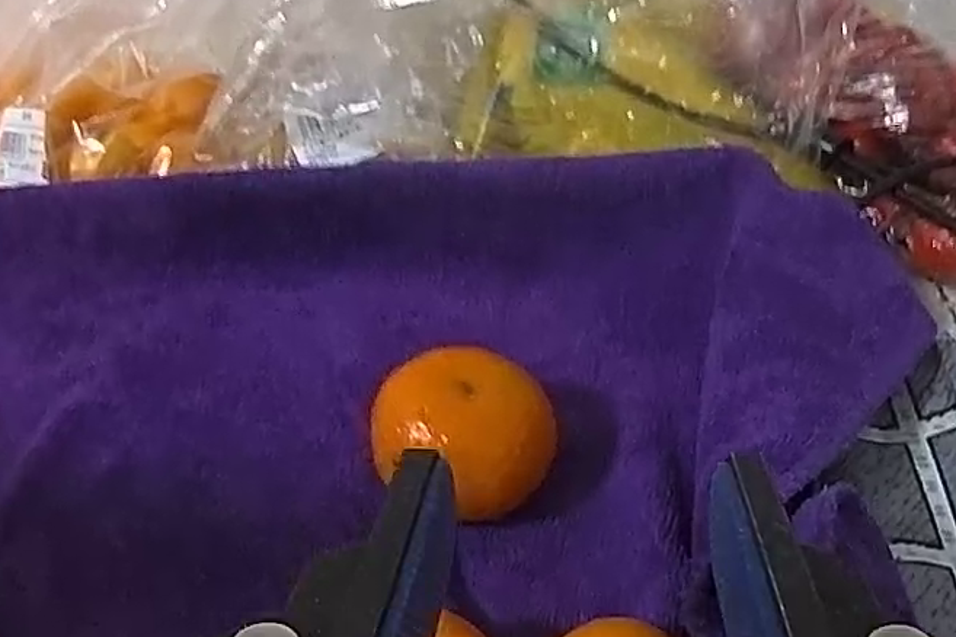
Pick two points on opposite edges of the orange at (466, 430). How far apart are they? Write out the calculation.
True size ≈ 4.3 cm
Edge pixels: (380, 386), (547, 471)
Apparent size = sqrt((547 - 380)^2 + (471 - 386)^2) = 187 px
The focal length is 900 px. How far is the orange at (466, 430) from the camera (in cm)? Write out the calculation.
Depth = focal length * true size / apparent size = 900 * 4.3 / 187 = 20.7 cm
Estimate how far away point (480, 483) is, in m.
0.189
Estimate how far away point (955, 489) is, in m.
0.200
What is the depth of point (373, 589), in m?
0.088
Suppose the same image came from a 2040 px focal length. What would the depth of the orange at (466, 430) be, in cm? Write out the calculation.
Depth = focal length * true size / apparent size = 2040 * 4.3 / 187 = 46.9 cm
